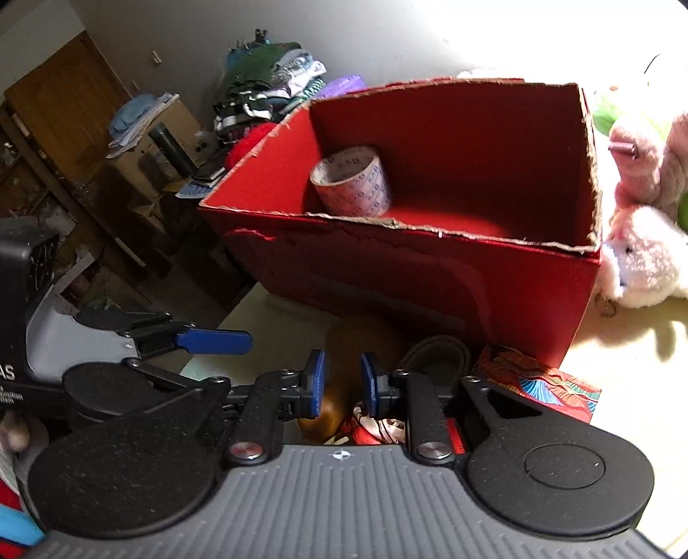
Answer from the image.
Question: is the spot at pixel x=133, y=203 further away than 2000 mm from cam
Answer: nope

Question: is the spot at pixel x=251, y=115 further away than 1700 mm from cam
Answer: nope

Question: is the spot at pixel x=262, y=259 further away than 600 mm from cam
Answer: nope

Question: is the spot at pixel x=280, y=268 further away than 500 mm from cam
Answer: nope

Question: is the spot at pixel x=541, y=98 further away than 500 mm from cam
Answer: nope

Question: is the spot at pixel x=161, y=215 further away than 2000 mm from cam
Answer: nope

